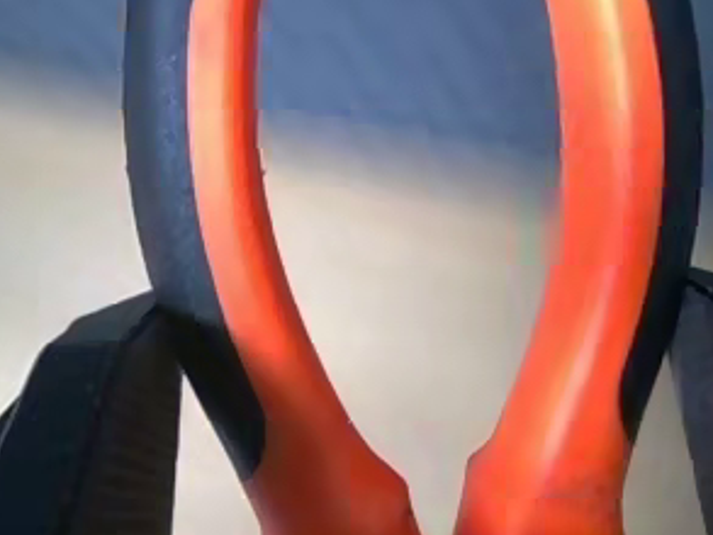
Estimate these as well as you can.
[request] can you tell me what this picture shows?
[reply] it's a close-up of the handles of a pliers-like hand tool, with dark gripper fingers at the left and right edges and a blurry background behind.
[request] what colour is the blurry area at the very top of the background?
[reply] it's a greyish blue.
[request] Looking at this photo, what's the depth of the point at (120, 468)?
[reply] 76 millimetres
[request] Depth check: which is nearer the camera, the point at (417, 178) or the pliers located at (590, 227)?
[reply] The pliers located at (590, 227)
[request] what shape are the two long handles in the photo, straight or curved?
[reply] they're curved, bowing outward and then coming closer together toward the bottom.
[request] please estimate depth for the point at (351, 472)
[reply] 89 millimetres
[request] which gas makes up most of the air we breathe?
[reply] nitrogen
